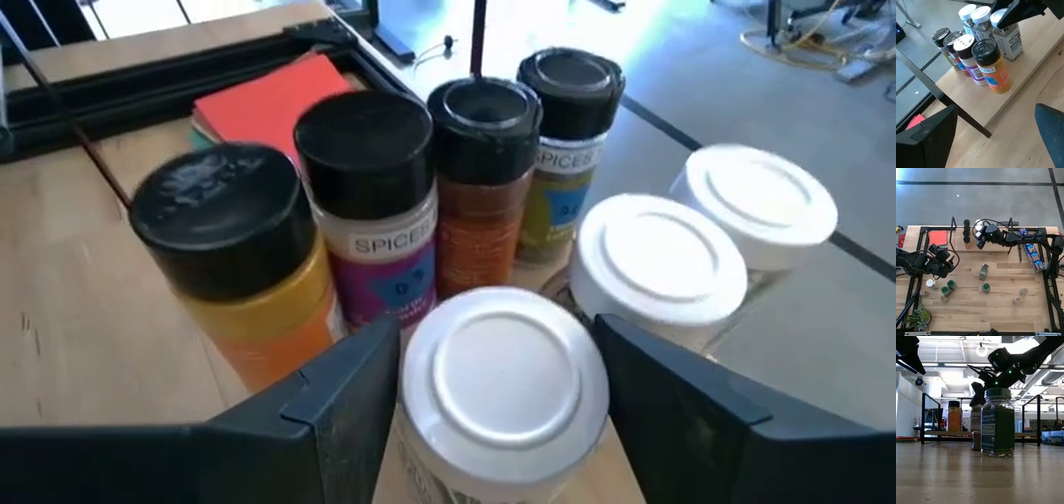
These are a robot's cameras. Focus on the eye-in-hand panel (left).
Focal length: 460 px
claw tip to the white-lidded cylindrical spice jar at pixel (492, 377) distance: 20 millimetres.
